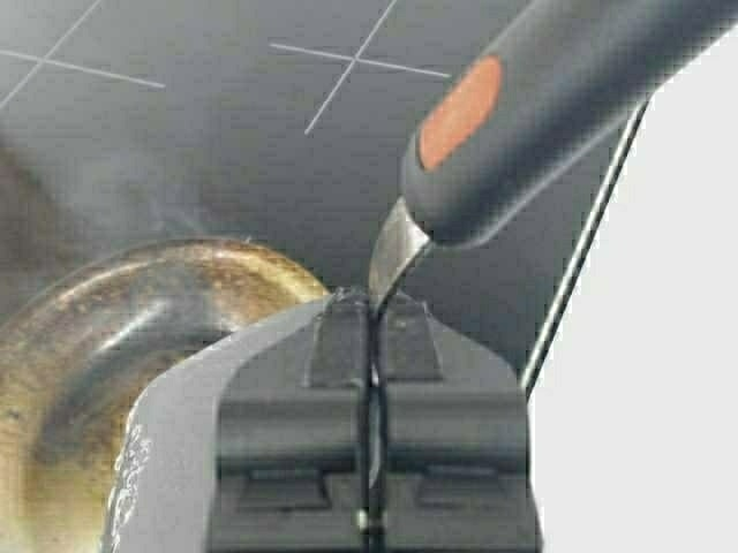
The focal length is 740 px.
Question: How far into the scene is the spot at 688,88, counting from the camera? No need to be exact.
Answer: The estimated depth of the spot at 688,88 from the camera is 0.43 metres.

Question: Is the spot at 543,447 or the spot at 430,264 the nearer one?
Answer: In this photo, of the spot at 543,447 and the spot at 430,264, the one closer to the camera is the spot at 543,447.

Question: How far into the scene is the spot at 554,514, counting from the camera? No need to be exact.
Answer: From the viewpoint of this photo, the spot at 554,514 is 0.32 metres away.

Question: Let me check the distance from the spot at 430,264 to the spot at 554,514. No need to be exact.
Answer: The real-world distance between the spot at 430,264 and the spot at 554,514 is approximately 0.14 metres.

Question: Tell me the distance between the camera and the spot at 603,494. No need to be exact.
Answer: The spot at 603,494 lies at roughly 0.32 metres from the camera.

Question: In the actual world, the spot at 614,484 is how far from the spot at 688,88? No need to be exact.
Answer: From the spot at 614,484 to the spot at 688,88 it is 0.24 metres.

